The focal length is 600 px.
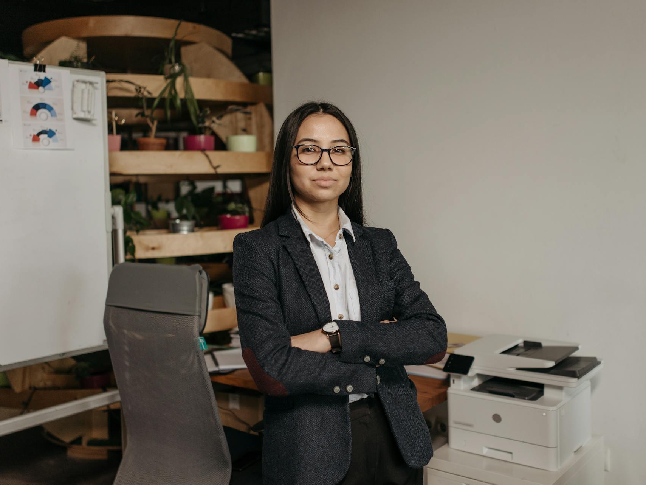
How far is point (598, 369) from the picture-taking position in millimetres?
2161

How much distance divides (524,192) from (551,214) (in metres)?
0.14

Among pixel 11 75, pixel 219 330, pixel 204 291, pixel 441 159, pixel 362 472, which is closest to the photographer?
pixel 362 472

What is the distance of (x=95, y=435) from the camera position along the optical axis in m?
3.28

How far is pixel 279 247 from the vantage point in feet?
4.83

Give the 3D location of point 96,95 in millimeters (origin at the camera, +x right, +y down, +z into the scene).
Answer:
(-925, -601, 2451)

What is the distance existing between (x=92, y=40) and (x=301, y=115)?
2.10 metres

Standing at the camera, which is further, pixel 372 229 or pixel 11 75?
pixel 11 75

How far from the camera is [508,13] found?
239 cm

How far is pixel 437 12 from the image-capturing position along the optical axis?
259 cm

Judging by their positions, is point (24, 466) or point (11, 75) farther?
point (24, 466)

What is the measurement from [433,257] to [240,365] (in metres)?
0.97

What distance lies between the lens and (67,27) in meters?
3.01

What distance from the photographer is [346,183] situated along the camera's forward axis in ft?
5.01

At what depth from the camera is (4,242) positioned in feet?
7.18

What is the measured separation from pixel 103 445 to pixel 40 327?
4.01 ft

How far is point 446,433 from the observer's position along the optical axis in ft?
9.03

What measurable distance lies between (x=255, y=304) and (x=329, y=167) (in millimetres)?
379

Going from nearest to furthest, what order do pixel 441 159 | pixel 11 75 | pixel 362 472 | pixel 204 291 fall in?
pixel 362 472, pixel 204 291, pixel 11 75, pixel 441 159

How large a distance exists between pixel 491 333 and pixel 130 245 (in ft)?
5.52

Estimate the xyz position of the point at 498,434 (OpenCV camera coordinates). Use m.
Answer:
(0.59, 0.64, 2.02)

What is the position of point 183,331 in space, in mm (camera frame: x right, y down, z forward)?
(-384, 245, 1648)

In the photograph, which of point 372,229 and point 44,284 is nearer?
point 372,229
